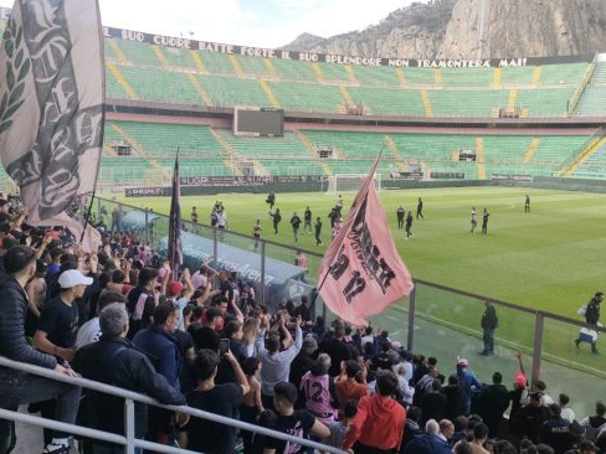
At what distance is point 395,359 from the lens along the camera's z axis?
7.96 meters

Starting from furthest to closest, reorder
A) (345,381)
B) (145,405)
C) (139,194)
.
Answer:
(139,194) → (345,381) → (145,405)

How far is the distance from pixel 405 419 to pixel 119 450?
2.78m

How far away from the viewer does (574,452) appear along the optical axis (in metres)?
5.79

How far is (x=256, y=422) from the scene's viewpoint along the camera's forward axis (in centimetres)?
515

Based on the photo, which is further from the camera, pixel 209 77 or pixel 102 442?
pixel 209 77

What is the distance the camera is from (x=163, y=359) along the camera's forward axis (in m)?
4.62

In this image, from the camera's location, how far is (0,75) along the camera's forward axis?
6.42 metres

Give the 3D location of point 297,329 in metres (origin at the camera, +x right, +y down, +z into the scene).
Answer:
(-0.07, 1.33, 7.57)

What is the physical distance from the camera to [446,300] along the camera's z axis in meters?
10.6

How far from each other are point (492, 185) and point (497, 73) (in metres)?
25.4

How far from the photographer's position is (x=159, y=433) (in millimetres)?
4561

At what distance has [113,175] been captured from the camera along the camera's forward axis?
151ft

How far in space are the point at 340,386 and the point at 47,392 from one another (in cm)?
323

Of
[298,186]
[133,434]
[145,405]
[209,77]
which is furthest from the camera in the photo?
[209,77]

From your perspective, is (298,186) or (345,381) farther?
(298,186)

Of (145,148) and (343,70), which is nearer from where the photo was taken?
(145,148)

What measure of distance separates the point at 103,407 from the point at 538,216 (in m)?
34.6

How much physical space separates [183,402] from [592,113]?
74055mm

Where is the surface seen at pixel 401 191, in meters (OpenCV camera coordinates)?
(9.09, -3.26, 53.86)

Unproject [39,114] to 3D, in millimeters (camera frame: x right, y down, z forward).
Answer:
(-2879, -1226, 6347)

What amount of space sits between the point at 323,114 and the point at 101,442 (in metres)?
66.4

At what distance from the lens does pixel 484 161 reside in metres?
67.4
